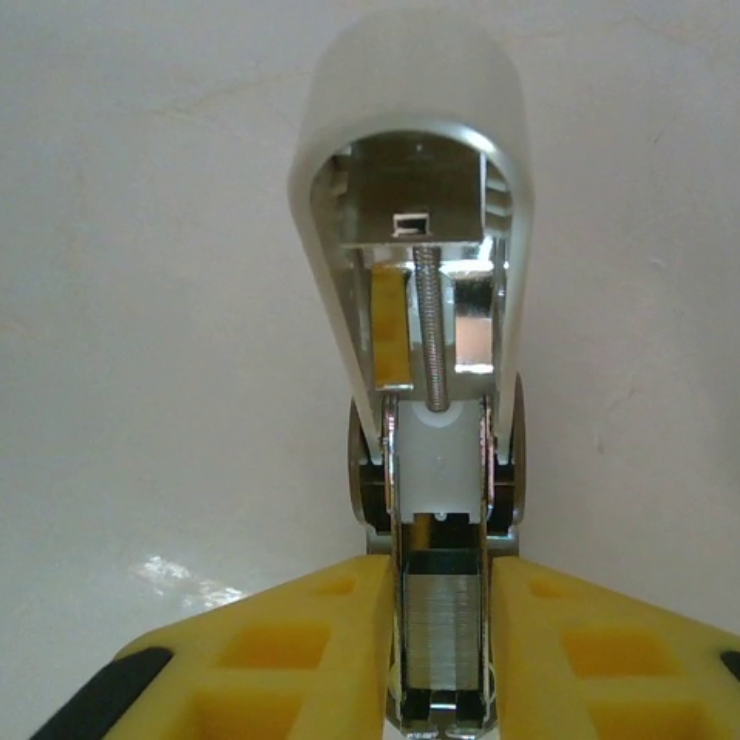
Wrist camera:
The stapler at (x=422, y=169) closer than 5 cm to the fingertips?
No
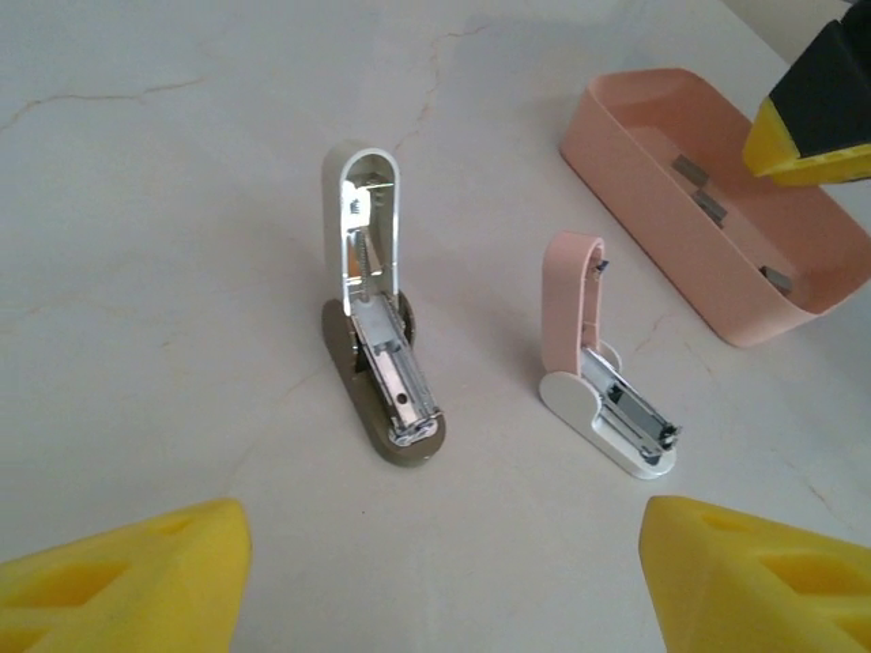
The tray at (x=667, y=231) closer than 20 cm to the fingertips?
No
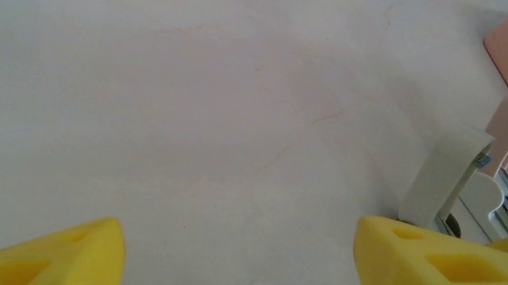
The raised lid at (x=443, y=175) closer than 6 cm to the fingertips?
No
